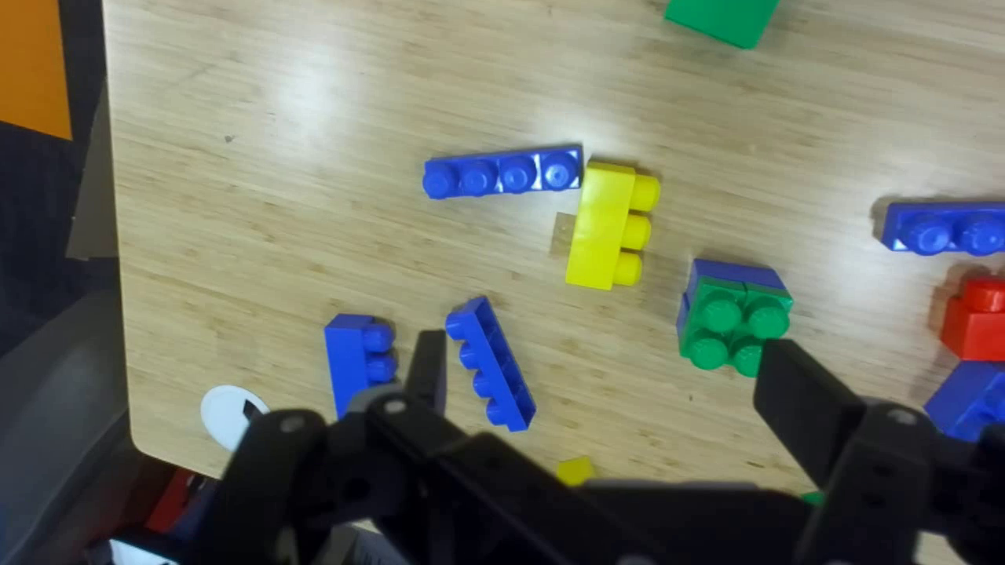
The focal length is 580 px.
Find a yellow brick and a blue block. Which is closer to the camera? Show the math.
Yellow brick: pixel (619, 191), depth ≈ 44.0 cm
Blue block: pixel (473, 324), depth ≈ 51.4 cm
Compare the depths: 44.0 < 51.4
Closer: yellow brick
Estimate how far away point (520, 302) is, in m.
0.53
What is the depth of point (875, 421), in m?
0.12
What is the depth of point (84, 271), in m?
1.85
